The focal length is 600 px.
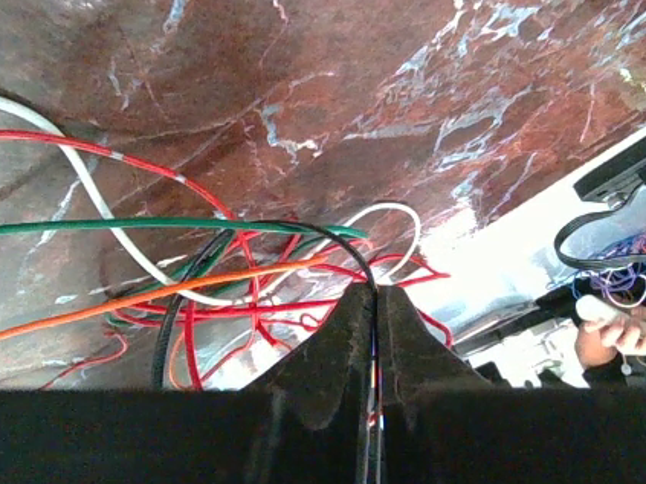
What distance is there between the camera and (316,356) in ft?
0.309

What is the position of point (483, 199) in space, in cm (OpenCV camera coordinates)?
(7.4, -2.0, 27.0)

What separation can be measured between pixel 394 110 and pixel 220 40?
0.061 metres

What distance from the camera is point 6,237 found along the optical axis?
14.1 centimetres

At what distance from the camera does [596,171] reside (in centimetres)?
30.1

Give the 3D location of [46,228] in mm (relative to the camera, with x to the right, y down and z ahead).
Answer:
(-60, -3, 137)

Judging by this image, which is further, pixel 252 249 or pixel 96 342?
pixel 96 342

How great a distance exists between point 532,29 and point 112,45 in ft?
0.330

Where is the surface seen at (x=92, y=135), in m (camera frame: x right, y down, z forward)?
(-0.044, -0.021, 0.119)

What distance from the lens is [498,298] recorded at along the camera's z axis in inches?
25.46

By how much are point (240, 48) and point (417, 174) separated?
0.109 metres

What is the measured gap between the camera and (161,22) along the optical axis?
99 millimetres

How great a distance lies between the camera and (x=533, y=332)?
1176mm

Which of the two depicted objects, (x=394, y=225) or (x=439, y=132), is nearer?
(x=439, y=132)

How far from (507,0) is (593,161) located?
18.9 cm

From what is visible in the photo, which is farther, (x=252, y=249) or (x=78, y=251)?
(x=252, y=249)

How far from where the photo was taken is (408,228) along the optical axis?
263mm

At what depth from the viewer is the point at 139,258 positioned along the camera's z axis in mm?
162

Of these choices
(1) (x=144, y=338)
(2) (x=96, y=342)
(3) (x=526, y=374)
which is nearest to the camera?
(2) (x=96, y=342)

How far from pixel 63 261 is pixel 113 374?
0.140m

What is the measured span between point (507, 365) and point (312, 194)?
110.3 cm

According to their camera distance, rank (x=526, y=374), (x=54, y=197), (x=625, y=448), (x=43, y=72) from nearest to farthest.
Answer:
(x=625, y=448) < (x=43, y=72) < (x=54, y=197) < (x=526, y=374)

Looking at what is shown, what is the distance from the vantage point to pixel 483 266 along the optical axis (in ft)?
1.414
